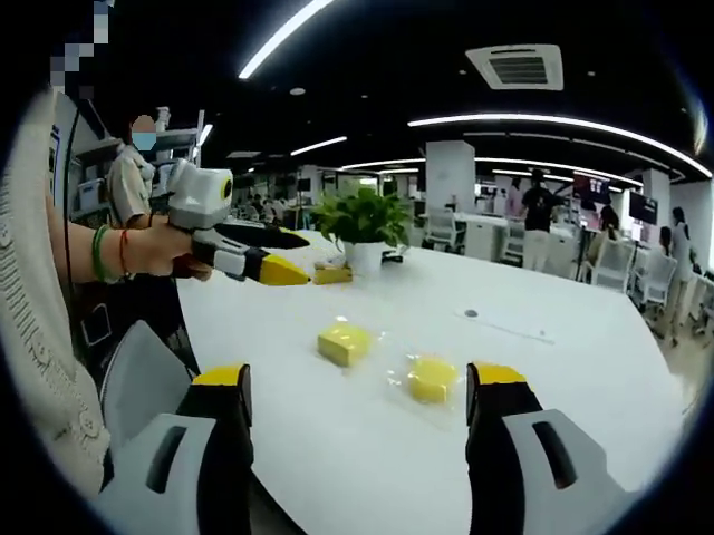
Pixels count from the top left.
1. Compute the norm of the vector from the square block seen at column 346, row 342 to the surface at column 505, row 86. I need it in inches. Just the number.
122.1
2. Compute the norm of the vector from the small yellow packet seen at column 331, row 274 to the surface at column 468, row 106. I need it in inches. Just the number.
157.4
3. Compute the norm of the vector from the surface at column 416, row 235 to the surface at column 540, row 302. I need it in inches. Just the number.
144.3
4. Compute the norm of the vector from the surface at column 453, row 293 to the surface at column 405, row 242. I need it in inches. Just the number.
11.5
